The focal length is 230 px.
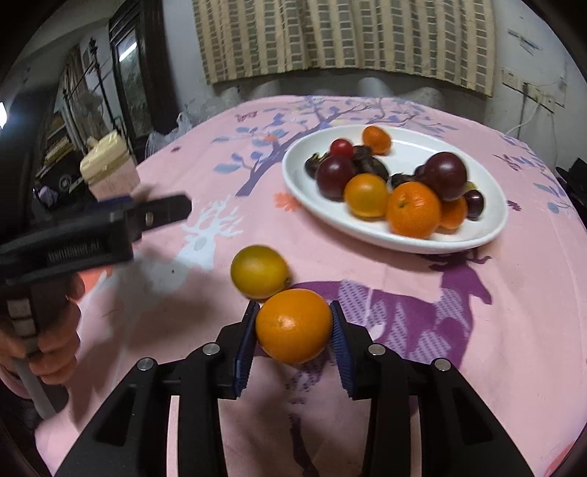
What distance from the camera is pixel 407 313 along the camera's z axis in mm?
134

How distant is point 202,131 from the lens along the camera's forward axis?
18.00 inches

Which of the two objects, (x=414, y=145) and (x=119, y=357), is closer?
(x=119, y=357)

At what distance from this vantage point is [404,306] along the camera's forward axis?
0.137m

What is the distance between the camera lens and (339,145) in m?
0.211

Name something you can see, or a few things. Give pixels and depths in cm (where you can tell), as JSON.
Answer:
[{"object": "orange", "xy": [294, 325], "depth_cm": 9.4}, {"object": "white oval plate", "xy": [492, 227]}, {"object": "yellow lemon", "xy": [259, 272], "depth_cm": 14.3}]

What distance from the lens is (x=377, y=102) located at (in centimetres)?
46.2

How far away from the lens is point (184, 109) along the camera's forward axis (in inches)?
49.17

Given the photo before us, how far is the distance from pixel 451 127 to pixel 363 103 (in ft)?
0.759

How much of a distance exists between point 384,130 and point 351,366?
0.304 meters

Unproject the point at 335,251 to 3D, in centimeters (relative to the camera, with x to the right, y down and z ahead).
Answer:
(3.2, 0.1, 17.7)

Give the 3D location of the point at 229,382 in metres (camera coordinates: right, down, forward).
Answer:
(-0.022, 0.045, 0.065)

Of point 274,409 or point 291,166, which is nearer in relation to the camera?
point 274,409

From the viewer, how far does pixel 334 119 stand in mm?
392

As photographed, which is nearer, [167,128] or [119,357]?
[119,357]

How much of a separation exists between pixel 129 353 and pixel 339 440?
0.548 ft

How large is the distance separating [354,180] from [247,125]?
0.365 m

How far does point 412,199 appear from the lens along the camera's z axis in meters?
0.144
